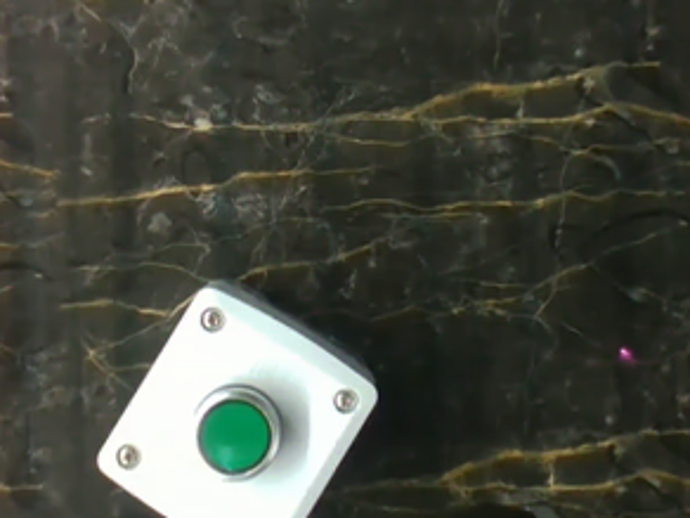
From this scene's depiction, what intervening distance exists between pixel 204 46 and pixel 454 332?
15.1 centimetres

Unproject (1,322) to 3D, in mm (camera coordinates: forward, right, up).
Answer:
(421, -135, -25)

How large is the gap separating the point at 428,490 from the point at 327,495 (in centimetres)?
4.0

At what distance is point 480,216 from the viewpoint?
0.425 m

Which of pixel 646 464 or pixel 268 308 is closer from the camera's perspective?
pixel 268 308

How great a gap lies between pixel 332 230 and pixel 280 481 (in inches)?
4.38

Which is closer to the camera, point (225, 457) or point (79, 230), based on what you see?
point (225, 457)

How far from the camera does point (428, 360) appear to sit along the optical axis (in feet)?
1.398

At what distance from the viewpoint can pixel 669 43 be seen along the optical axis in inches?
16.70

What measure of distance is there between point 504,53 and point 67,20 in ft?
0.569

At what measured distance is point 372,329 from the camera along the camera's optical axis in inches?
16.72

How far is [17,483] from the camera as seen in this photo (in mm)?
423

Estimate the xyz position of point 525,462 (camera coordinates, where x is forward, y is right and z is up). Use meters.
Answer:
(0.428, 0.072, -0.081)

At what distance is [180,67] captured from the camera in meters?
0.419

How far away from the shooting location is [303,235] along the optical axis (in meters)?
0.423

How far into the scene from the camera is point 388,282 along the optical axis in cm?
42.4

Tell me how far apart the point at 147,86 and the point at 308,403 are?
0.489 feet

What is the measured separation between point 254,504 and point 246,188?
0.424 feet

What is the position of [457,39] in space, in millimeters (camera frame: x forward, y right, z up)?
(422, 45, 87)

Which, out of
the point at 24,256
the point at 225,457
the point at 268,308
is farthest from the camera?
the point at 24,256

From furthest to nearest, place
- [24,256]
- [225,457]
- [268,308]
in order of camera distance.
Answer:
[24,256]
[268,308]
[225,457]

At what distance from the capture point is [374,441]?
1.398 feet

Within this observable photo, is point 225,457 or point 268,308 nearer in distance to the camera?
point 225,457
